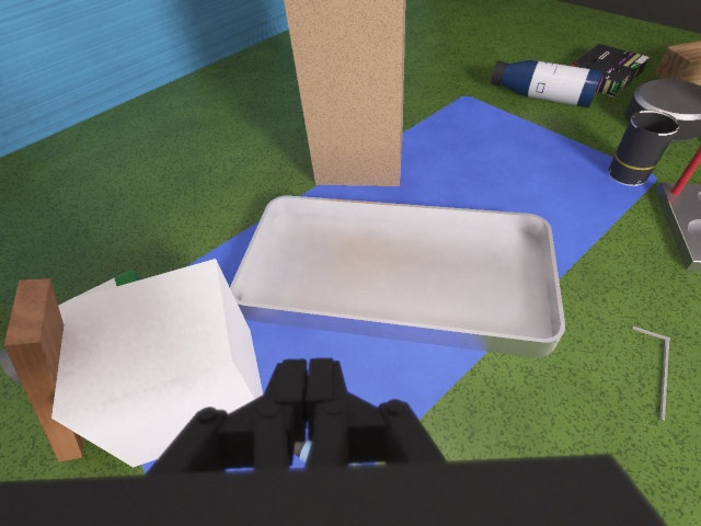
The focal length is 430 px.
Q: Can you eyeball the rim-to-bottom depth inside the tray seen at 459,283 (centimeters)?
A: 2
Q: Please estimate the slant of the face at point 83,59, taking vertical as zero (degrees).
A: 0
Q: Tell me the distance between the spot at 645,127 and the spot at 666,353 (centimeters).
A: 24
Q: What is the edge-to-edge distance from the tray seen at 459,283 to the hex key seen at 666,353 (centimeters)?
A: 6
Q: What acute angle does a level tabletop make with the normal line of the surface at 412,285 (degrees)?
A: 90
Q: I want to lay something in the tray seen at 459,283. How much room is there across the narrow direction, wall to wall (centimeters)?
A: 13
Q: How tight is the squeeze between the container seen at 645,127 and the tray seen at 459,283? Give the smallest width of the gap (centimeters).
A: 12
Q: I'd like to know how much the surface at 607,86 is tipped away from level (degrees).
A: 89
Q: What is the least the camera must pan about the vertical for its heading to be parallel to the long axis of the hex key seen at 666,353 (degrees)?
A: 32
